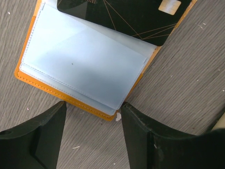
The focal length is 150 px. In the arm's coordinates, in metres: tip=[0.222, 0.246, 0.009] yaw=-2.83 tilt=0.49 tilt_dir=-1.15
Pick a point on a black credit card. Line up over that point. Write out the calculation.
Black credit card: pixel (123, 17)
Where the gripper would land: (92, 104)
Gap right in the image ≈ 0.024 m
Gap up in the image ≈ 0.077 m
Image right, in the arm's axes = (cos(yaw), sin(yaw)) = (cos(-2.83), sin(-2.83)) = (-0.952, -0.307)
Image up, in the arm's axes = (-sin(yaw), cos(yaw)) = (0.307, -0.952)
Move = gap right · image right + gap up · image up = 0.024 · (-0.952, -0.307) + 0.077 · (0.307, -0.952) = (0.001, -0.081) m
Goal = tip + move = (0.222, 0.246) + (0.001, -0.081) = (0.223, 0.165) m
Length of the move = √(0.001² + (-0.081)²) = 0.081 m
Lined up before the move (within 0.02 m)? 0.081 ≥ 0.02, so no
